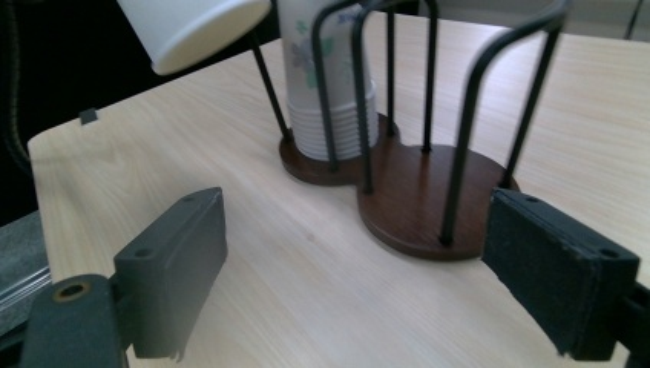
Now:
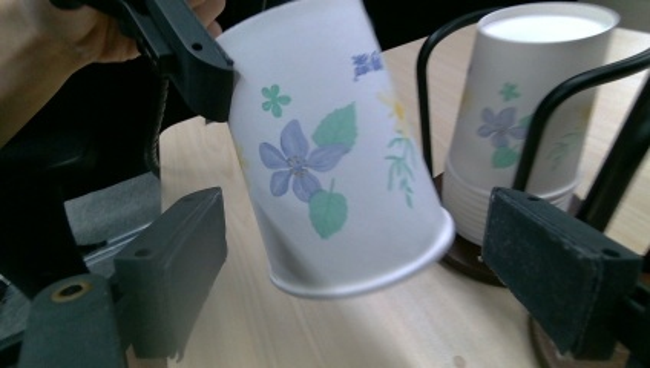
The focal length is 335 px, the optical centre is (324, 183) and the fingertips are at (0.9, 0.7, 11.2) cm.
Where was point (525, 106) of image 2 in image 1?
[310, 35]
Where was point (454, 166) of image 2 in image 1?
[290, 100]
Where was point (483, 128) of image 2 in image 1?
[296, 59]
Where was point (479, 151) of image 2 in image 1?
[298, 78]
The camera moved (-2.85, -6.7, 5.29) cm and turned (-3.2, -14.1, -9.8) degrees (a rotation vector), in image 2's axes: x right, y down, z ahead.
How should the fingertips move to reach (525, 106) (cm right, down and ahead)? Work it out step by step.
Match in image 1: (310, 35)
Lens distortion: small
Without the rotation = (310, 35) rotated by (3.2, 14.1, 9.8) degrees = (423, 14)
Shift in x = 423 − 525 = -102 px
Pixels from centre = 423 − 324 = 99 px
Depth = (focal length × move right − pixels from centre × move ahead) ÷ shift = (335 × (-2.85) − 99 × 5.29) ÷ (-102) = (-954.75 − 523.71) ÷ (-102) = -1478.46 ÷ (-102) = 14.5 cm
Right of the camera = (x − centre x) × depth ÷ focal length = (525 − 324) × 14.5 ÷ 335 = 8.7 cm
Down from the camera = (y − centre y) × depth ÷ focal length = (106 − 183) × 14.5 ÷ 335 = -3.3 cm
From the fingertips = (right, down, depth) − fingertips = (8.7, -3.3, 14.5) − (0.9, 0.7, 11.2) = (7.8, -4.0, 3.3) cm
Is that point where the fingertips would close? no
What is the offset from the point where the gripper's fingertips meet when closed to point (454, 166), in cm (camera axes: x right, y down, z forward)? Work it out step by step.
Match in image 1: (290, 100)
Lens distortion: small
Without the rotation = (290, 100) rotated by (3.2, 14.1, 9.8) degrees = (389, 81)
Shift in y = 81 − 166 = -85 px
Pixels from centre = 81 − 183 = -102 px
Depth = (focal length × move down − pixels from centre × move ahead) ÷ shift = (335 × (-6.7) − (-102) × 5.29) ÷ (-85) = (-2244.5 − (-539.58)) ÷ (-85) = -1704.92 ÷ (-85) = 20.1 cm
Right of the camera = (x − centre x) × depth ÷ focal length = (454 − 324) × 20.1 ÷ 335 = 7.8 cm
Down from the camera = (y − centre y) × depth ÷ focal length = (166 − 183) × 20.1 ÷ 335 = -1.0 cm
From the fingertips = (right, down, depth) − fingertips = (7.8, -1.0, 20.1) − (0.9, 0.7, 11.2) = (6.9, -1.7, 8.9) cm
Is that point where the fingertips would close? no
